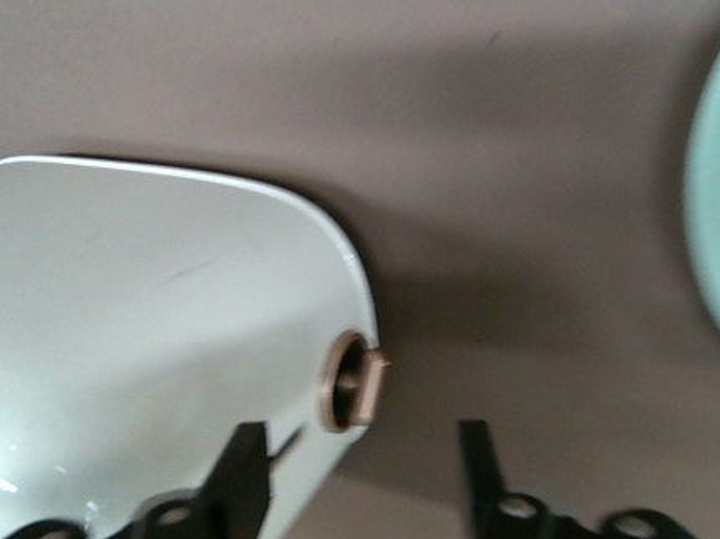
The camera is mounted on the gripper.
- Please report the distance between the lens and the point at 102,327. Answer in inches. A rough figure will do. Return JSON.
- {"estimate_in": 7}
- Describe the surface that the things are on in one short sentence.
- They are on a plain, brownish-grey surface with soft shadows.
- Is the small round knob at 355,384 less than 20 inches from the camera? Return JSON.
- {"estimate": true}
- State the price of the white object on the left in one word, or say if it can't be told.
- Unknown
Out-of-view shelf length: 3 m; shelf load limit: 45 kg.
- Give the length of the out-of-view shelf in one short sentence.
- The shelf is 3 m long.
- How far is pixel 5,523 from me, looking through this camera? Answer in inches. A rough figure will do. Return JSON.
- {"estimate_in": 6}
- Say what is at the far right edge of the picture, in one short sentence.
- It is part of a pale mint-green object with a curved edge.
